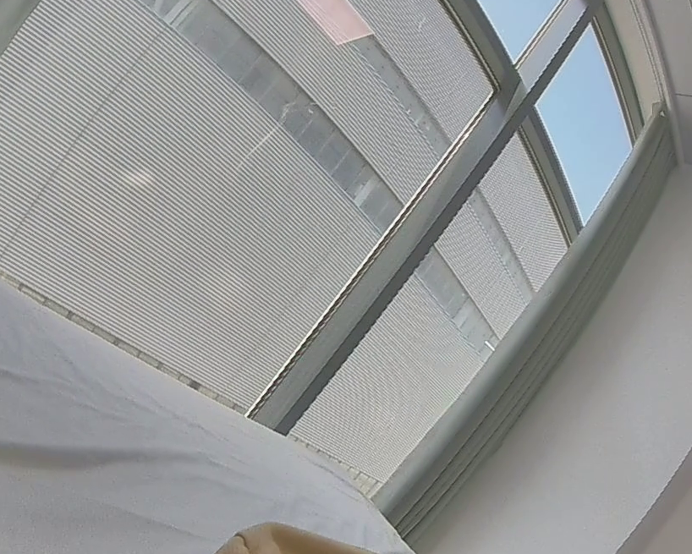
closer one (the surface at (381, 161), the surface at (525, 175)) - The surface at (381, 161)
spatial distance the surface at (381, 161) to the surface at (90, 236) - 1.00m
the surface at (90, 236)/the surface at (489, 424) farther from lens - The surface at (489, 424)
